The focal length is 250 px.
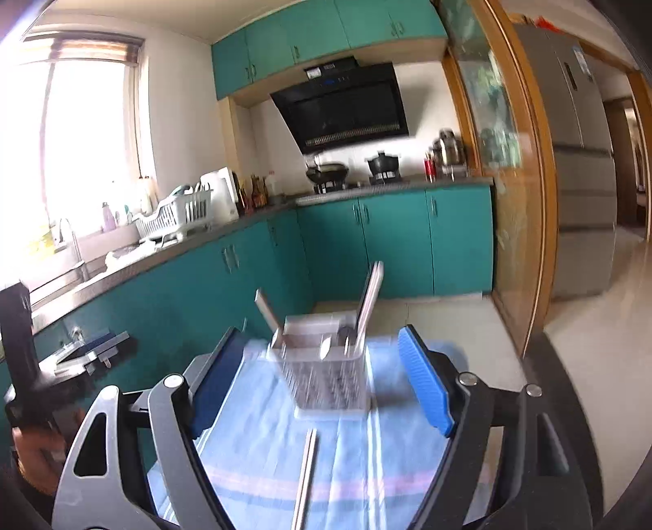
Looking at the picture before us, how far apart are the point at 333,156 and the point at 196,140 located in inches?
42.28

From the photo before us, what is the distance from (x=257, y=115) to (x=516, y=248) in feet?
7.371

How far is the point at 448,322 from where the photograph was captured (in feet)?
4.271

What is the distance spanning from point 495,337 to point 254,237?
1362mm

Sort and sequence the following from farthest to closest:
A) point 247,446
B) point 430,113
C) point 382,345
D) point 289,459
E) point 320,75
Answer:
point 430,113
point 320,75
point 382,345
point 247,446
point 289,459

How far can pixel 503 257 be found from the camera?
3.846 feet

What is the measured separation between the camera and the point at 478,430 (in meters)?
0.050

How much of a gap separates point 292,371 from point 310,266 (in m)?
1.401

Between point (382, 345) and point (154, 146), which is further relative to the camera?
point (154, 146)

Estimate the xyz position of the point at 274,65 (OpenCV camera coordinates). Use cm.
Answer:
(-33.9, -142.1, 135.1)

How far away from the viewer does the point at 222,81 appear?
1.492 meters

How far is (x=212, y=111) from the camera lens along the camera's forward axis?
153.5 centimetres

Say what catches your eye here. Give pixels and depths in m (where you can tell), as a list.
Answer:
- pot (384, 164): 1.546 m
- black hood (347, 110): 1.566 m
- grey fridge (579, 164)
- wok (326, 170): 1.612 m
- utensil holder (326, 374): 0.349 m
- white dish rack (175, 215): 0.858 m

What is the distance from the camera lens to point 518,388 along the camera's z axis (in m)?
0.722

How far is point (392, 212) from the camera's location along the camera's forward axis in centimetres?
144.1

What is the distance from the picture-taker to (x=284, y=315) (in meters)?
1.399

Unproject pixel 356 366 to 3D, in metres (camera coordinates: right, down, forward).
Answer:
(0.048, 0.144, 0.335)

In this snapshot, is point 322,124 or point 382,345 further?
point 322,124
